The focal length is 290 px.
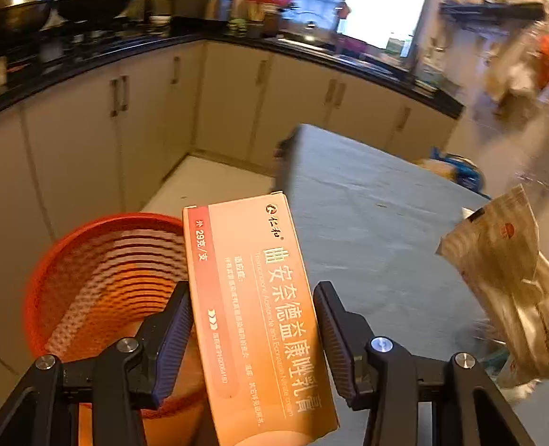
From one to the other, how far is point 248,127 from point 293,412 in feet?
5.292

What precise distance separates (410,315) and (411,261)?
93 millimetres

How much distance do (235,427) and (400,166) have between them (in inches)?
24.40

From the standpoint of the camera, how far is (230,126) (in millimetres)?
1592

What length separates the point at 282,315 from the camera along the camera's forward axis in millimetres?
102

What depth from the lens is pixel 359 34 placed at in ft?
5.383

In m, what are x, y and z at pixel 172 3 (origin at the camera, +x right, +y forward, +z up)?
(-0.526, 1.158, 1.174)

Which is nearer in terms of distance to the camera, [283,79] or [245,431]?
[245,431]

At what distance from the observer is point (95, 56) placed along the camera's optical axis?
58.4 cm

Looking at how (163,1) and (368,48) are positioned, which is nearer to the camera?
(163,1)

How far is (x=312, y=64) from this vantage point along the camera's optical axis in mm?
1303

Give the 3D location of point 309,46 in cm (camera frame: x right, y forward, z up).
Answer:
(22.7, 151.1, 105.3)

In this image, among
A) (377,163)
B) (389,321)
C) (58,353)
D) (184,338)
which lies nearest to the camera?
(184,338)

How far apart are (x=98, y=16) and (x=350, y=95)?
4.012ft

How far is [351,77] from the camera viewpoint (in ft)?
4.303

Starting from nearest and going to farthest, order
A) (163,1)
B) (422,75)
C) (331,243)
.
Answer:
(331,243) < (163,1) < (422,75)

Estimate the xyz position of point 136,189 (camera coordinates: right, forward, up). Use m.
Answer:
(-0.593, 1.146, 0.140)

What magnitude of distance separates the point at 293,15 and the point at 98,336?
2.001 metres

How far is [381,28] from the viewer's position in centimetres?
158.5

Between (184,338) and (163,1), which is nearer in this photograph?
(184,338)

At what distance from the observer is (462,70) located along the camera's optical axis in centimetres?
127.0

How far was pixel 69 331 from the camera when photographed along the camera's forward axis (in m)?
0.220

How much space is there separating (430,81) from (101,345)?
81.40 inches
